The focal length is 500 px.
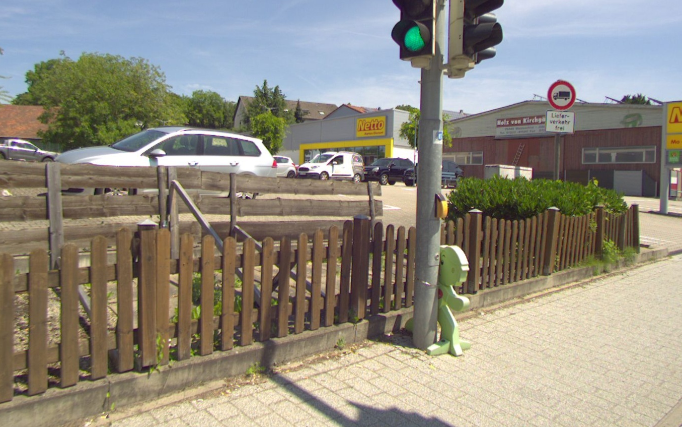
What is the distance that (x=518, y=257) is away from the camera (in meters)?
7.36

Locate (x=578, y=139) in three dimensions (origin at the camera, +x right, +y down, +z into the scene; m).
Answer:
(19.61, -5.96, 43.58)

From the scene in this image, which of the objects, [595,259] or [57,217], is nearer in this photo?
[57,217]

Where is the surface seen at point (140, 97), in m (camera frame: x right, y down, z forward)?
(-27.95, -15.59, 66.56)

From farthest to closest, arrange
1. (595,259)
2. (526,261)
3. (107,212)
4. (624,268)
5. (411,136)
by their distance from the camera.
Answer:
(411,136) → (624,268) → (595,259) → (526,261) → (107,212)

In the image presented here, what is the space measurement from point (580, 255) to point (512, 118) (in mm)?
42644

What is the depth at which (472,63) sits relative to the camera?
13.7 feet

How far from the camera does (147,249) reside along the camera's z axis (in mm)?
4825

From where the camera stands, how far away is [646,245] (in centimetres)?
1056

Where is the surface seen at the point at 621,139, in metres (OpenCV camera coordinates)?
(21.82, -5.63, 41.42)

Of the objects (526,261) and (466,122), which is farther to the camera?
(466,122)

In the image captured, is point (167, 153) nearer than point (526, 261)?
No

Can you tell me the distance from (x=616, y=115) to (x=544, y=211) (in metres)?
40.5

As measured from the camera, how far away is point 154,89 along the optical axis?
65781 mm

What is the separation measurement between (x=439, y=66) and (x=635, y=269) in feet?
20.2

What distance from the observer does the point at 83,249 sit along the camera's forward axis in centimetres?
457

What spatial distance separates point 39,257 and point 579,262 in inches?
270

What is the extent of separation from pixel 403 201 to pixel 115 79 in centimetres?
5897

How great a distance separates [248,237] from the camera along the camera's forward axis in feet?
18.6

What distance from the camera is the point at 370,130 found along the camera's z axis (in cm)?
5080

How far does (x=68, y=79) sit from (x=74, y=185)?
216ft

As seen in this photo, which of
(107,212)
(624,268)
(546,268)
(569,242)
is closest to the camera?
(107,212)

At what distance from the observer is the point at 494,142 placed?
160ft
